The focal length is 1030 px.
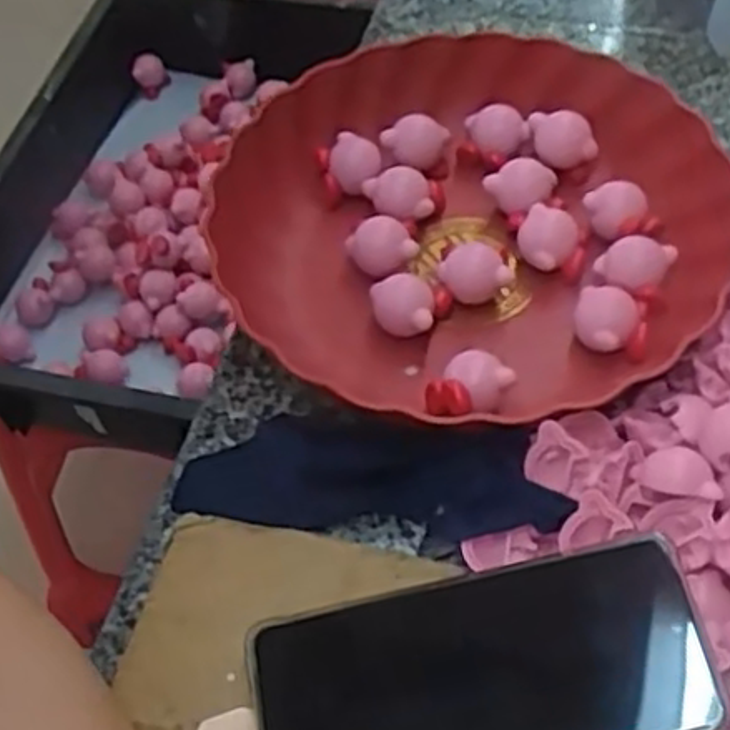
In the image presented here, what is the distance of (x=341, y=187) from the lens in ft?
1.759

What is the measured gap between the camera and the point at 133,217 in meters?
0.812

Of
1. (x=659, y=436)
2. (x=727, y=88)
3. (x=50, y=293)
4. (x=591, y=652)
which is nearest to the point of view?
(x=591, y=652)

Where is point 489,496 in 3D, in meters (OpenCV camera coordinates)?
(0.050, 0.053, 0.410)

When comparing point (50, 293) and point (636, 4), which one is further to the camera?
point (50, 293)

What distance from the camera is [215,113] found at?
911mm

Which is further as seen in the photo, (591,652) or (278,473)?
(278,473)

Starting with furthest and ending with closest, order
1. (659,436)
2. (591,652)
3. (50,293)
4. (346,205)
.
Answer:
1. (50,293)
2. (346,205)
3. (659,436)
4. (591,652)

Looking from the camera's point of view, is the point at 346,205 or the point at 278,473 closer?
the point at 278,473

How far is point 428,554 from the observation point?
42.0cm

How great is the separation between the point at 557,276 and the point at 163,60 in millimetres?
578

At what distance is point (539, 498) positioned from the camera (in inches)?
15.82

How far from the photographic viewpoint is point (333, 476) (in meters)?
0.440

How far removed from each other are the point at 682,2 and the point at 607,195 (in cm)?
18.6

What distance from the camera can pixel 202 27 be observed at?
92.4cm

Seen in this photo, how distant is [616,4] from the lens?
0.628 m

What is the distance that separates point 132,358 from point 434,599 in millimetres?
439

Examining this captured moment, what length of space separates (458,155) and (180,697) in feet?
1.033

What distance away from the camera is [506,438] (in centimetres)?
40.8

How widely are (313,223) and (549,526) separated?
0.209 meters

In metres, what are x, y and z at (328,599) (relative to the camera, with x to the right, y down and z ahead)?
(-0.014, 0.091, 0.394)

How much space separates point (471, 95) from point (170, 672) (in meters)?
0.335

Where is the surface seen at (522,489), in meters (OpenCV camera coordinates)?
(0.062, 0.049, 0.404)
